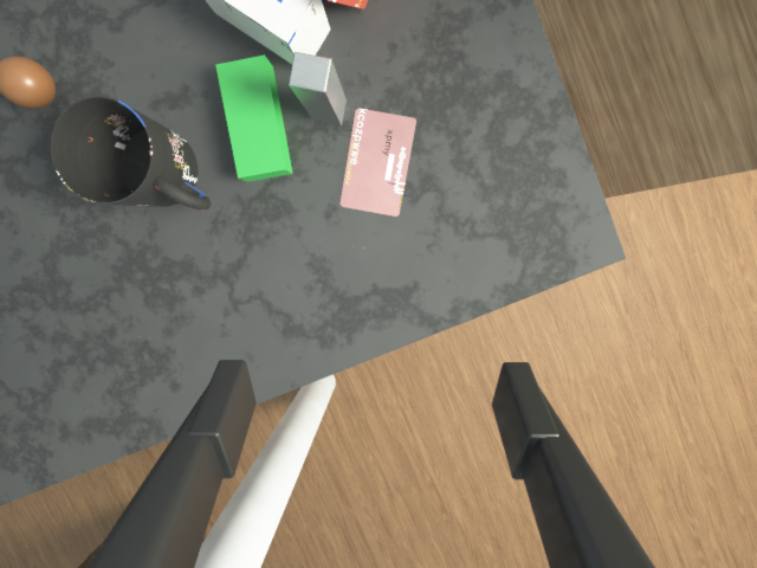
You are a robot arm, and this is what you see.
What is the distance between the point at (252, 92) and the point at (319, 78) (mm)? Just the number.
92

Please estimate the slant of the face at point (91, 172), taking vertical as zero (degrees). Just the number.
3

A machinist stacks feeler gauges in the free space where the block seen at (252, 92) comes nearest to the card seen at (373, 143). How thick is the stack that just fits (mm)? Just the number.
47

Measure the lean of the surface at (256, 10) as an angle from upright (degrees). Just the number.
90

